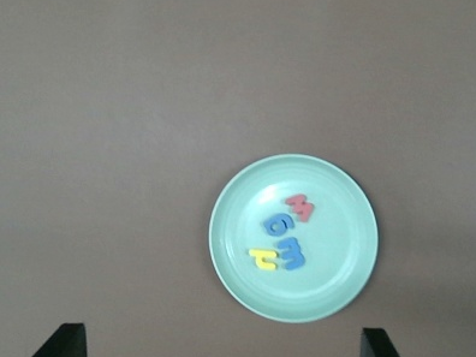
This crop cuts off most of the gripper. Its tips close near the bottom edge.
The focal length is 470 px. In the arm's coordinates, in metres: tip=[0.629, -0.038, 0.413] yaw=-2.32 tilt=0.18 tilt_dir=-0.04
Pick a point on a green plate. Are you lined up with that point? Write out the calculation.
Green plate: pixel (293, 228)
Spot straight below the gripper: (286, 241)
Error right in the image ≈ 0.009 m
Error up in the image ≈ 0.015 m
Image right, in the arm's axes = (cos(yaw), sin(yaw)) = (cos(-2.32), sin(-2.32)) = (-0.681, -0.732)
Image up, in the arm's axes = (-sin(yaw), cos(yaw)) = (0.732, -0.681)
Move = error right * image right + error up * image up = 0.009 * (-0.681, -0.732) + 0.015 * (0.732, -0.681) = (0.005, -0.017) m
Goal = tip + move = (0.629, -0.038) + (0.005, -0.017) = (0.634, -0.055) m
Distance to move = sqrt(0.005^2 + (-0.017)^2) = 0.018 m
Lined up (within 0.02 m)? 0.018 < 0.02, so yes
